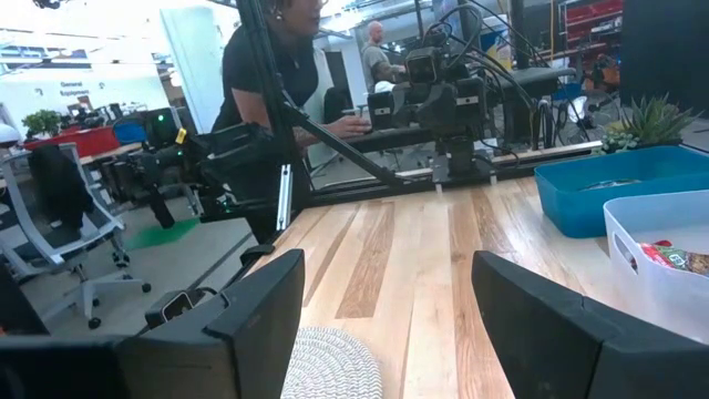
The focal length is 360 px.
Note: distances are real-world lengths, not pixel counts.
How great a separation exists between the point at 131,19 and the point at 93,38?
0.461 m

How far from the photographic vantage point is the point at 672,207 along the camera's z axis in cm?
35.1

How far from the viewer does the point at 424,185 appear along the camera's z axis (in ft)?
2.506

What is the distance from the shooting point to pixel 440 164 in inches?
30.82

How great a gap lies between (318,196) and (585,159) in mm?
532

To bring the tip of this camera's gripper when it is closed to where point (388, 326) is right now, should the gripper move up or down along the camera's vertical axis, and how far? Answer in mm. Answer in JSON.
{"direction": "down", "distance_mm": 113}

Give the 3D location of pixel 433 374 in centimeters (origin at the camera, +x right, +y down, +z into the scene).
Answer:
(6.7, 14.8, 30.9)

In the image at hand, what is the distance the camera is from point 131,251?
3.533 m

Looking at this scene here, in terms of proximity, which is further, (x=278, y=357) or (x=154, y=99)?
(x=154, y=99)

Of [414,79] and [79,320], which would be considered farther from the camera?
[79,320]

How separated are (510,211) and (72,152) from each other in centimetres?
273.5

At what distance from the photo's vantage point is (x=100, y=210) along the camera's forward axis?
2425 millimetres

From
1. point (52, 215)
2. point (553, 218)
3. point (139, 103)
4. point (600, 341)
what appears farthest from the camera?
point (139, 103)

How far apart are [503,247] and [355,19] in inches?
170.32

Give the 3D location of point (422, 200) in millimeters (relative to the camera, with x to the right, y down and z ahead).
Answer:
(133, -3, 721)

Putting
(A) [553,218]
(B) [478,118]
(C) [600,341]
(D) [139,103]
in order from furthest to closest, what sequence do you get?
(D) [139,103]
(B) [478,118]
(A) [553,218]
(C) [600,341]

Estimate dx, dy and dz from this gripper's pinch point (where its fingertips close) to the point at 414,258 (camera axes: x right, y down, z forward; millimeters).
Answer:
(72, 61, 395)

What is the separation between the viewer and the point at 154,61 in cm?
429.9

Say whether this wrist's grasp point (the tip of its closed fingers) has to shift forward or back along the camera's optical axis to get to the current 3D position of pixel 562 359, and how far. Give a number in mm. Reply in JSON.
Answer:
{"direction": "back", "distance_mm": 42}

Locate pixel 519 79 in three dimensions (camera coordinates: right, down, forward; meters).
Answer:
(0.489, -0.368, 1.076)

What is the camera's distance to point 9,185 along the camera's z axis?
2.028 metres

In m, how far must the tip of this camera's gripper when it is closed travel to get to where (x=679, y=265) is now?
0.334

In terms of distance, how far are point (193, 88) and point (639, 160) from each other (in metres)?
4.260

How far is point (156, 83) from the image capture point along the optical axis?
171.34 inches

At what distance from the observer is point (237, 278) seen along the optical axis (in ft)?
1.850

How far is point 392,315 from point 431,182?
41.3 centimetres

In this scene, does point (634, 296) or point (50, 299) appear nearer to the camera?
point (634, 296)
